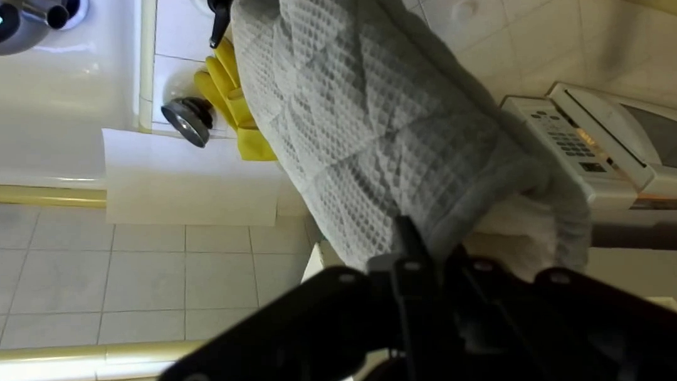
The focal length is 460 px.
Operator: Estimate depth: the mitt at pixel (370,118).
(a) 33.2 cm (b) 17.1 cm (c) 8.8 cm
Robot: (b)
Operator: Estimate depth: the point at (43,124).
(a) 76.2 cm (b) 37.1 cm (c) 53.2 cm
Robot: (a)
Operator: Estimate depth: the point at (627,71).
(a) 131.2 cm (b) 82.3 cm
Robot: (b)
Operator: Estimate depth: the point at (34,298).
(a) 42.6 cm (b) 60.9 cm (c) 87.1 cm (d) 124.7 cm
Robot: (b)
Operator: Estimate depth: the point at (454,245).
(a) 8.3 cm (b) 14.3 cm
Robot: (b)
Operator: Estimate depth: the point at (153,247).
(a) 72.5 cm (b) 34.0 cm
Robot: (a)
